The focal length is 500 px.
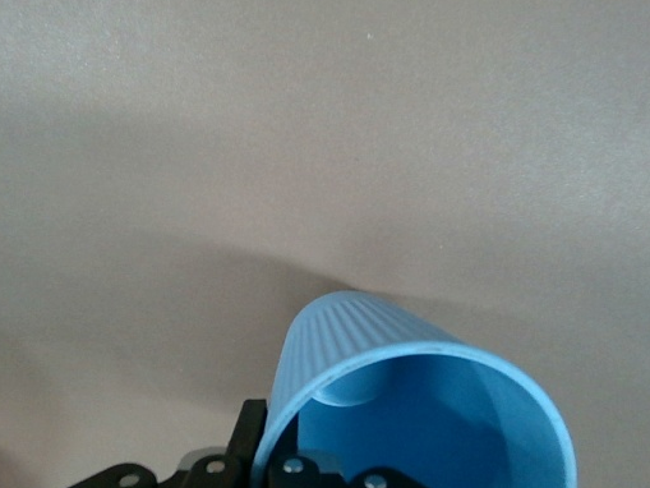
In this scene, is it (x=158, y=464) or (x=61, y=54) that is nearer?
(x=61, y=54)

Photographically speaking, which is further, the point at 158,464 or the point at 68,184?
the point at 158,464

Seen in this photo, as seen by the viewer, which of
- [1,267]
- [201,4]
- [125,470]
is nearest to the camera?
[125,470]

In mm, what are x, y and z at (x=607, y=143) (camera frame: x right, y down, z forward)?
(119, -42, 215)

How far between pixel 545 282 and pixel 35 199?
9.23 inches

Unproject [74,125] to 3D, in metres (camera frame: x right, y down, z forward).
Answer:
(-0.110, -0.052, 0.213)

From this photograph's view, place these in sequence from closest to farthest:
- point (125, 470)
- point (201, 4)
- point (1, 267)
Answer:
point (125, 470) → point (201, 4) → point (1, 267)

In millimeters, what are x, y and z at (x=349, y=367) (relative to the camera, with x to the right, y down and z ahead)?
(6, 29, 116)

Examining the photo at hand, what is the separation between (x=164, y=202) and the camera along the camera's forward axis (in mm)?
219

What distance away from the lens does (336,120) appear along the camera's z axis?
21.3 centimetres

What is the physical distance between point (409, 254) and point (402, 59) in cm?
8.3

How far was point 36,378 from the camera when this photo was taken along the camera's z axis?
0.772ft

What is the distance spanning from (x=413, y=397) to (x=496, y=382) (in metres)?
0.059

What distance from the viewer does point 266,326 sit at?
23.0 cm

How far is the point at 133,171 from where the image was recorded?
0.217 m

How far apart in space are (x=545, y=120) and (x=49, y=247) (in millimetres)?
227

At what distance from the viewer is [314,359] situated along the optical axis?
13.3cm

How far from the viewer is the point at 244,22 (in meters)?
0.206

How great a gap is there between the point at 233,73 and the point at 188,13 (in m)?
0.030

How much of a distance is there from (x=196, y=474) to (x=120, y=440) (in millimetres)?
155

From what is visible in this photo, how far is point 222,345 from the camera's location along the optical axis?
0.760ft

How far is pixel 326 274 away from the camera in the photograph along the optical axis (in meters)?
0.225
